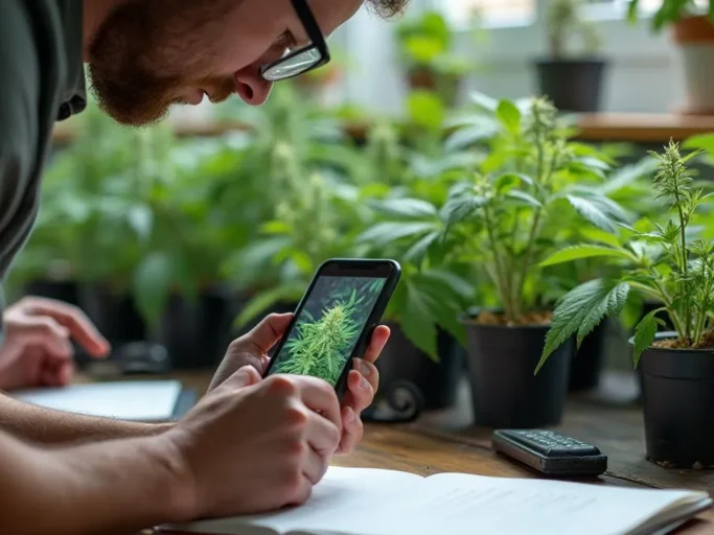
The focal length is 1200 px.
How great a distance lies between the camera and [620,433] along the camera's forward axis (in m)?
1.43

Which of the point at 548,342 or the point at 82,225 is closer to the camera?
the point at 548,342

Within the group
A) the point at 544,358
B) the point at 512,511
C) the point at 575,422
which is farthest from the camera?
the point at 575,422

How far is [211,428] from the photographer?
3.38 feet

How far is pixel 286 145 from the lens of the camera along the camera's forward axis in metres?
2.05

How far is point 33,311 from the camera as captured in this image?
6.26ft

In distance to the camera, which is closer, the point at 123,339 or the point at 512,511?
the point at 512,511

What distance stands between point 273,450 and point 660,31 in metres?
1.23

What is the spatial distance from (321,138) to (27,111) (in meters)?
1.43

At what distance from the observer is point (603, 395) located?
169 centimetres

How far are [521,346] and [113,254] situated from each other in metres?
1.06

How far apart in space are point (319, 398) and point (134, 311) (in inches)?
50.8

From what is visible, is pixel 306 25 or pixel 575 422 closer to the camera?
pixel 306 25

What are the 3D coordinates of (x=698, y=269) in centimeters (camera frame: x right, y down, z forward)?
(35, 0, 122)

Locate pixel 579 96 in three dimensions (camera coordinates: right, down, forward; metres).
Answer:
(0.39, -0.30, 2.09)

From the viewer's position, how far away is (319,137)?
2360 mm

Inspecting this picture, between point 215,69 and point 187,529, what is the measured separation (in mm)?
452

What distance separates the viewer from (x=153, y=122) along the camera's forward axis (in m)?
1.31

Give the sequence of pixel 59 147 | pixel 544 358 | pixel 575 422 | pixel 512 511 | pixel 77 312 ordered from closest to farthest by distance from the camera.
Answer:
1. pixel 512 511
2. pixel 544 358
3. pixel 575 422
4. pixel 77 312
5. pixel 59 147

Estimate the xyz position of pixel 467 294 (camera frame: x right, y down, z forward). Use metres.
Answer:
(0.14, 0.03, 1.56)

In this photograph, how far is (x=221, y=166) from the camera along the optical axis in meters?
2.22

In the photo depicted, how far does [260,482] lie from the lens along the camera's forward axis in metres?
1.03

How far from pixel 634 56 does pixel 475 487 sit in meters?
1.36
